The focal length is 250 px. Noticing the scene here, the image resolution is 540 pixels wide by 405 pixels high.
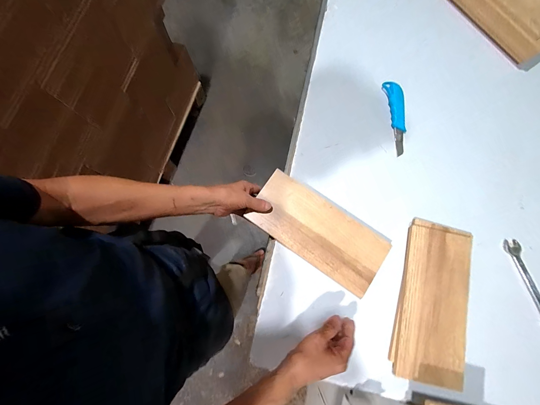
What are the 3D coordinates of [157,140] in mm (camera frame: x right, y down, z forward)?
(-607, -337, 1325)

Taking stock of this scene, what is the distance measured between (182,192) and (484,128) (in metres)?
0.762

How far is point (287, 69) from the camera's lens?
1.690 meters

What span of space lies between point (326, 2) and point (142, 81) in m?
0.925

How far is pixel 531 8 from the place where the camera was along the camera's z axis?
60.0 centimetres

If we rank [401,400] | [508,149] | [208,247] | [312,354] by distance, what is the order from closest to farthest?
[312,354], [401,400], [508,149], [208,247]

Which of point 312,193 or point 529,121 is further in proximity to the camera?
point 529,121

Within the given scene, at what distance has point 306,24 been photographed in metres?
1.637

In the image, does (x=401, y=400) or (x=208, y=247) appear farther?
(x=208, y=247)

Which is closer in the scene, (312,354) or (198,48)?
(312,354)

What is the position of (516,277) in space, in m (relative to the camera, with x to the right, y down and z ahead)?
(0.545, 0.166, 0.543)

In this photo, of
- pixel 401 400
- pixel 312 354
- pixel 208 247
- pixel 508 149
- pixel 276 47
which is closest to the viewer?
pixel 312 354

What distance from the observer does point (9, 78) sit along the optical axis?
52.5cm

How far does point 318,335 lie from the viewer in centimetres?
40.0

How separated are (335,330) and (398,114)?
1.671 feet

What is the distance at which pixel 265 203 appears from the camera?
519 mm

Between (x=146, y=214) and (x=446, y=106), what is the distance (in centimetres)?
77.0

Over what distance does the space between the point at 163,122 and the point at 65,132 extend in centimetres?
68.5

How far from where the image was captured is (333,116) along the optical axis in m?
0.608

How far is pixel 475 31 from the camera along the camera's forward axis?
0.687m

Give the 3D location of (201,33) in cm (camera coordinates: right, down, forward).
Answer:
(-39.7, -97.4, 141.5)

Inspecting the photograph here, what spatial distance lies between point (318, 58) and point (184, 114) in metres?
1.003

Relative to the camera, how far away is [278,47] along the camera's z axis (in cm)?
163.2
